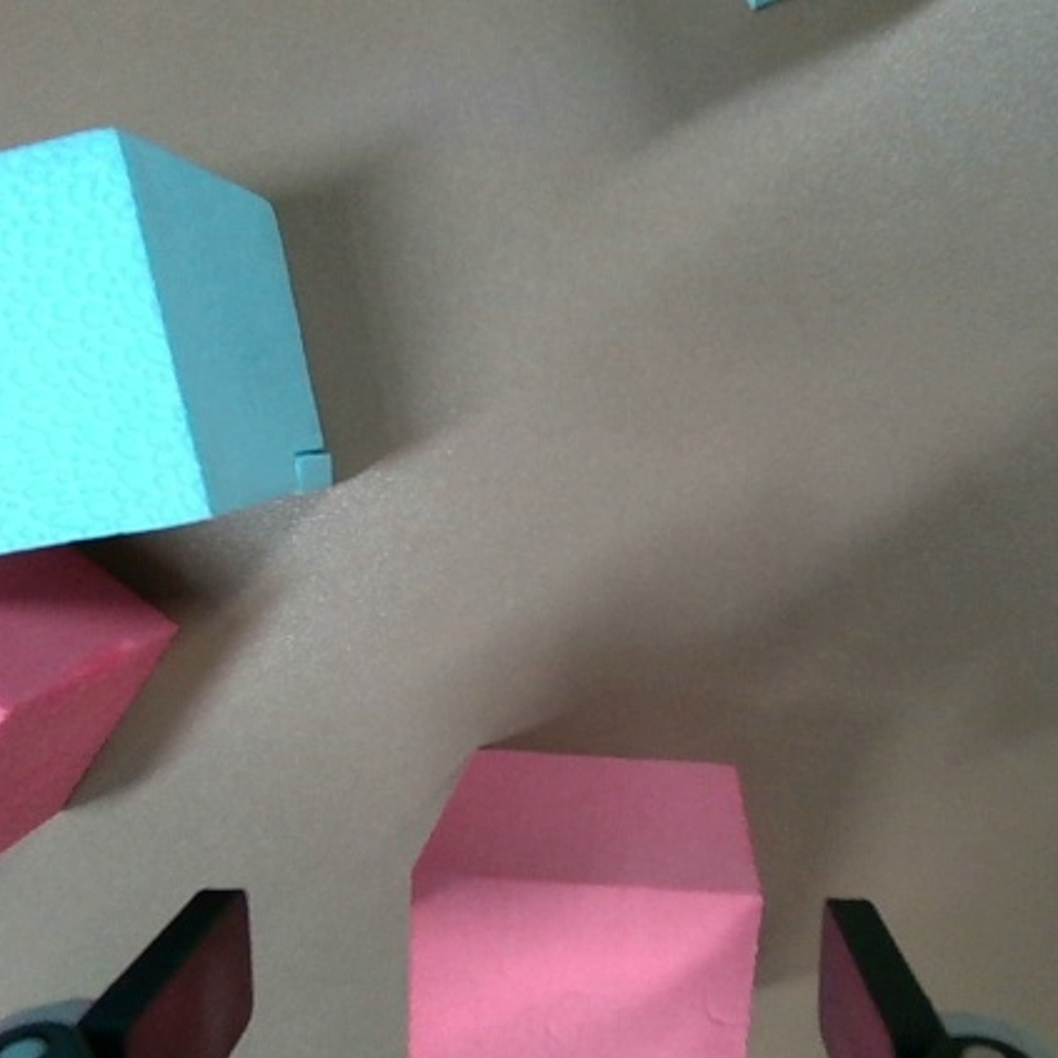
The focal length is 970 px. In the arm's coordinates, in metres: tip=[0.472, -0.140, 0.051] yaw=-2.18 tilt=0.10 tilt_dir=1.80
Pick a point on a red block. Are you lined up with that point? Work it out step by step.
Red block: pixel (586, 961)
Where the gripper would land: (537, 946)
Offset right in the image ≈ 0.008 m
Offset up in the image ≈ -0.003 m
Image right, in the arm's axes = (cos(yaw), sin(yaw)) = (cos(-2.18), sin(-2.18)) = (-0.572, -0.820)
Image up, in the arm's axes = (-sin(yaw), cos(yaw)) = (0.820, -0.572)
Move = offset right × image right + offset up × image up = 0.008 × (-0.572, -0.820) + (-0.003) × (0.820, -0.572) = (-0.007, -0.005) m
Goal = tip + move = (0.472, -0.140) + (-0.007, -0.005) = (0.465, -0.145) m
Distance to move = √((-0.007)² + (-0.005)²) = 0.009 m
Lined up (within 0.02 m)? 0.009 < 0.02, so yes
